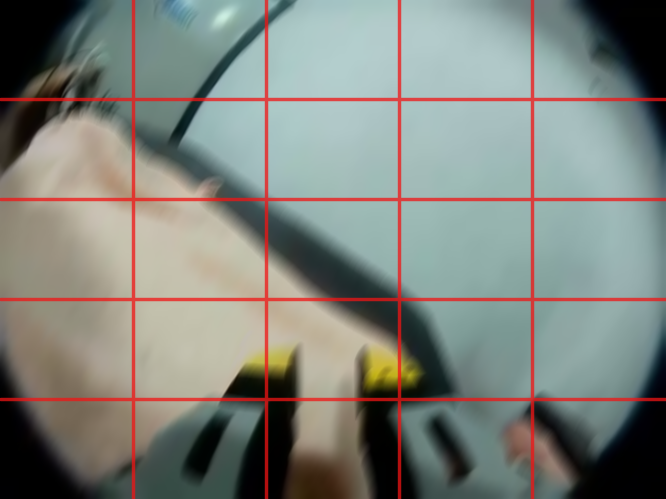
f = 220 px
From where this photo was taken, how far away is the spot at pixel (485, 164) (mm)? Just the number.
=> 463
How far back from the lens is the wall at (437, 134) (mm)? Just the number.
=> 502
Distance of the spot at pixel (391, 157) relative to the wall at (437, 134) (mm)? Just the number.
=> 157
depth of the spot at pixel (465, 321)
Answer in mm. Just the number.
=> 495
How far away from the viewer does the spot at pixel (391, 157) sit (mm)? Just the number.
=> 546
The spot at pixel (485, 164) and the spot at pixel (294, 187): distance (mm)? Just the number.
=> 564
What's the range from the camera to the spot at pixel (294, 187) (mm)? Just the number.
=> 630
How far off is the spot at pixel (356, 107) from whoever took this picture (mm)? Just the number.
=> 565
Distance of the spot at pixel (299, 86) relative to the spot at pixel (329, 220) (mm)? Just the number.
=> 509
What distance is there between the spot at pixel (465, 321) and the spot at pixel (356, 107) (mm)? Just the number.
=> 698
